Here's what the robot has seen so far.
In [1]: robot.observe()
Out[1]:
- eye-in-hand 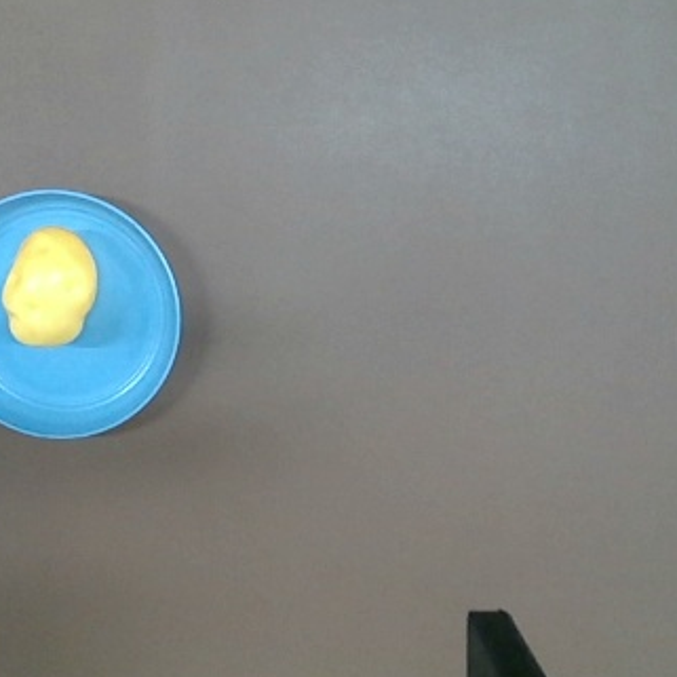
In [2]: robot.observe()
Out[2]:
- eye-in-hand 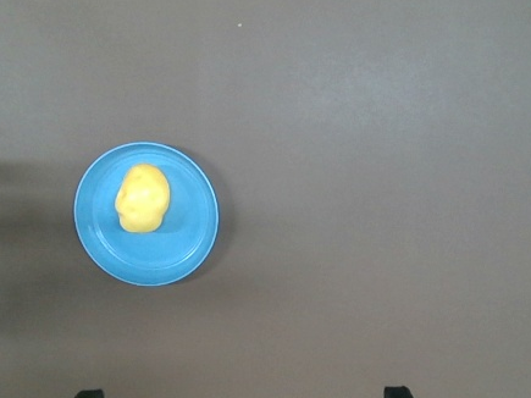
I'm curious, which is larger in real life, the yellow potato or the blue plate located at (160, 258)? the blue plate
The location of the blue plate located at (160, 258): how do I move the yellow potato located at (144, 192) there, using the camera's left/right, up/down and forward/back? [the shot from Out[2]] 0.007 metres to the right; 0.089 metres down; 0.057 metres forward
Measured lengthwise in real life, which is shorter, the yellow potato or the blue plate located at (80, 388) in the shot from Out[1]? the yellow potato
